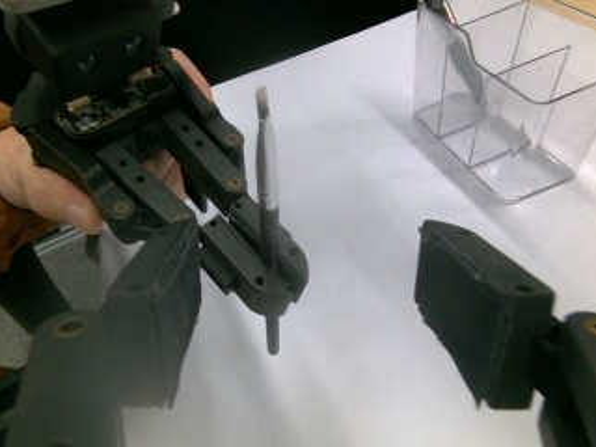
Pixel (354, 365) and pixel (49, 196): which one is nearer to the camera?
pixel (49, 196)
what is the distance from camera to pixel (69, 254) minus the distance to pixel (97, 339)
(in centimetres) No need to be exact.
126
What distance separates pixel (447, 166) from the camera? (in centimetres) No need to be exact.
32
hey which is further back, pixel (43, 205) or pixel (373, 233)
pixel (373, 233)
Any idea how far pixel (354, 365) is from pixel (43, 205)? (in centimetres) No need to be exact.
18
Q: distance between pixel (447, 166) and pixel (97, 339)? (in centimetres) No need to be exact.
31
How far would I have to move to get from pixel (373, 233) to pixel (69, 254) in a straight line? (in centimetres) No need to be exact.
133
